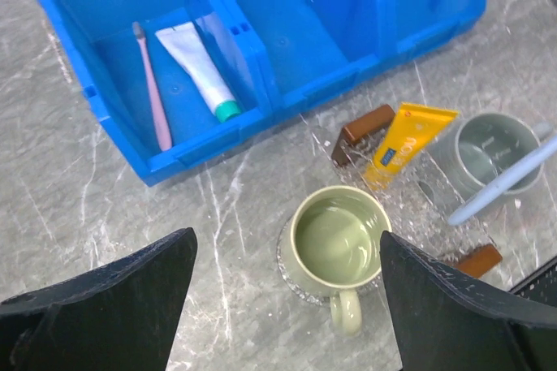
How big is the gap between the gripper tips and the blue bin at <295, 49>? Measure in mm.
379 millimetres

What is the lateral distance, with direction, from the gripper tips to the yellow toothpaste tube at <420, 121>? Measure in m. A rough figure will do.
0.10 metres to the right

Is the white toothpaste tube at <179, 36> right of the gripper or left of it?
left

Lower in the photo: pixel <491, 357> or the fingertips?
pixel <491, 357>

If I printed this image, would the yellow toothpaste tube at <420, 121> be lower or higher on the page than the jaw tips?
higher

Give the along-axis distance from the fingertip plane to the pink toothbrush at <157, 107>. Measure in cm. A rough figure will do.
26 centimetres

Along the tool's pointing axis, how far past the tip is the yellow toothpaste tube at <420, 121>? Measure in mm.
145 millimetres

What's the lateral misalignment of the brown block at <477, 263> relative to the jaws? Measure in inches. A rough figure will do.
7 inches to the right

